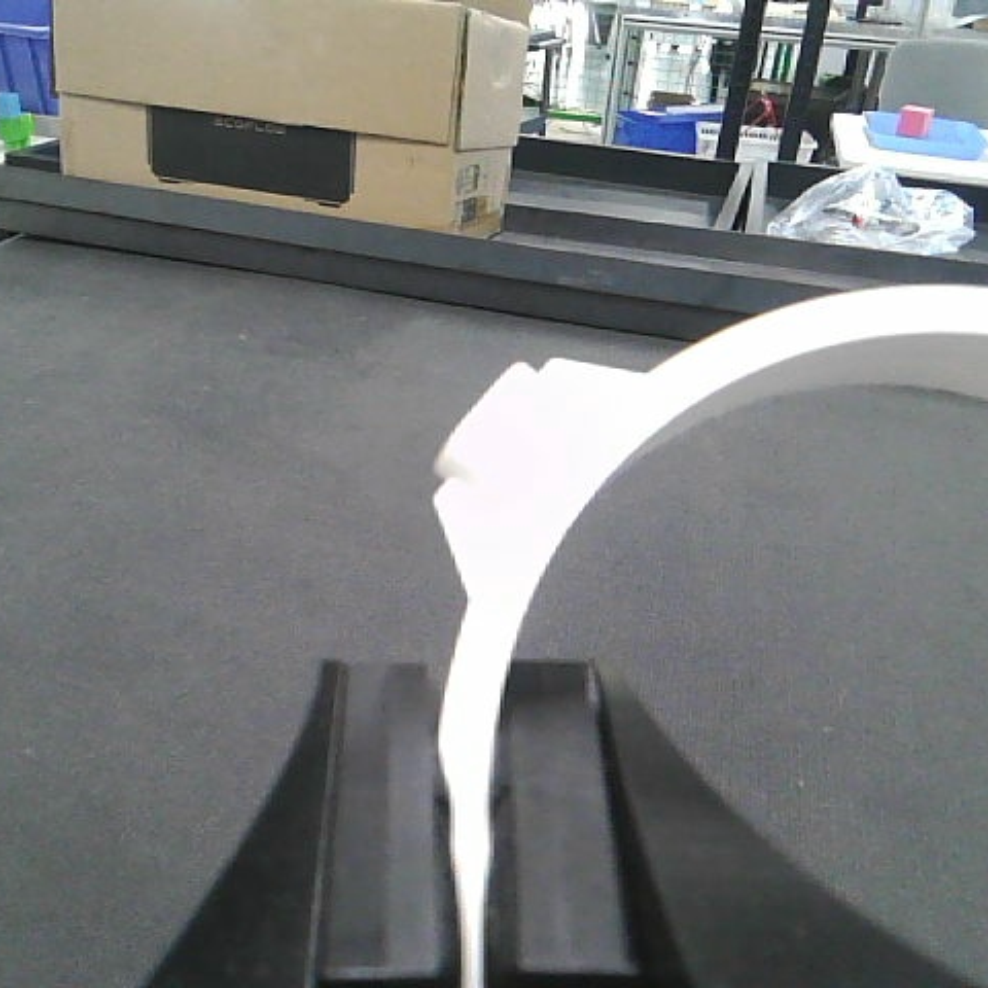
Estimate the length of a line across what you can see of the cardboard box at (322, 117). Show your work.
Actual span ≈ 50.5 cm
Endpoints: (62, 117), (519, 117)
Span in the image = 519 − 62 = 457 px
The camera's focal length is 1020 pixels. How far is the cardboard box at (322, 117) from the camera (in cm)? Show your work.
Distance from the camera = focal length × actual span ÷ span in the image = 1020 × 50.5 ÷ 457 = 112.7 cm
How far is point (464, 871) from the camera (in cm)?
10.7
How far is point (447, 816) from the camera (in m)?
0.094
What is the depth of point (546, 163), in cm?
190.1
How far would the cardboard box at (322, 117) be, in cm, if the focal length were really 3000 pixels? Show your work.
Distance from the camera = focal length × actual span ÷ span in the image = 3000 × 50.5 ÷ 457 = 331.5 cm
